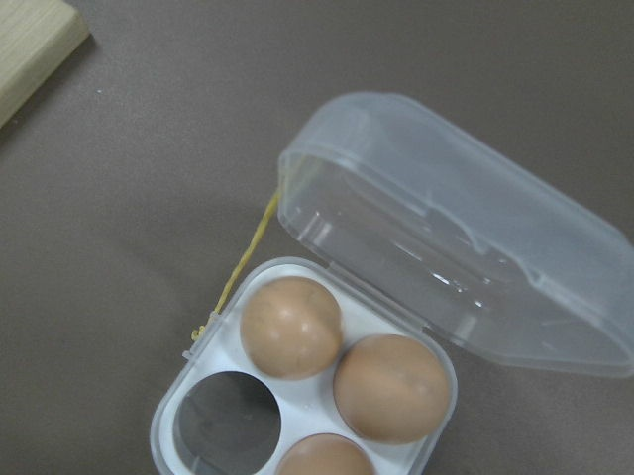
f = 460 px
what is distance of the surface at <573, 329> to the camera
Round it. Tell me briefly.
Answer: The surface at <573, 329> has a depth from the camera of 14 centimetres.
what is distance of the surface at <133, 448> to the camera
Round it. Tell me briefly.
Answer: The surface at <133, 448> has a depth from the camera of 20 centimetres.
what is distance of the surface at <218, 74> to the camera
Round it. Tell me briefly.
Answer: The surface at <218, 74> has a depth from the camera of 25 centimetres.
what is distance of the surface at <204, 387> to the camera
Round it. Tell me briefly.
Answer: The surface at <204, 387> has a depth from the camera of 21 centimetres.
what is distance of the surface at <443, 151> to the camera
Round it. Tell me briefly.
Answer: The surface at <443, 151> has a depth from the camera of 10 centimetres.
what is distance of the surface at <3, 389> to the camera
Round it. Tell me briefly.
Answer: The surface at <3, 389> has a depth from the camera of 20 centimetres.
